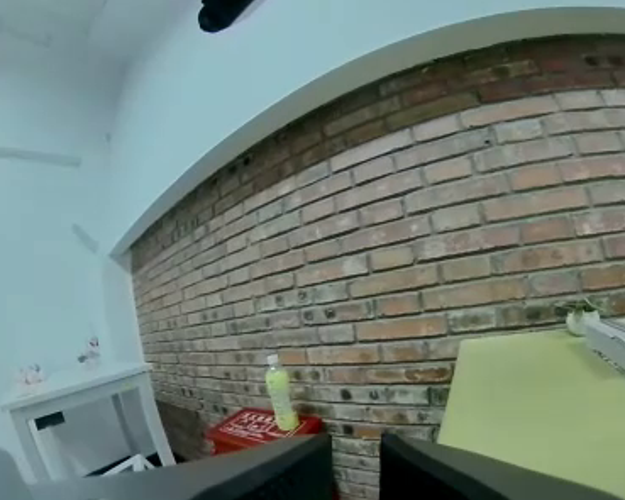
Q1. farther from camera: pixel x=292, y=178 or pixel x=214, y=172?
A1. pixel x=214, y=172

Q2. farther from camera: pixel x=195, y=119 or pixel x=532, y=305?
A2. pixel x=195, y=119

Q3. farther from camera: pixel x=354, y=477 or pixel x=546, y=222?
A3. pixel x=354, y=477

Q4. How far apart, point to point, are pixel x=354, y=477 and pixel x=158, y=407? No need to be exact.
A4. 143 cm

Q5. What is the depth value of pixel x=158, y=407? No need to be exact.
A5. 138 cm

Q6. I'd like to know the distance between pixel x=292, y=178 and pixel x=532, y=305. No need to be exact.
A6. 73 cm

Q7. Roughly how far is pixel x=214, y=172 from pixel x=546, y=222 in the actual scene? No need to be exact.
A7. 104 cm

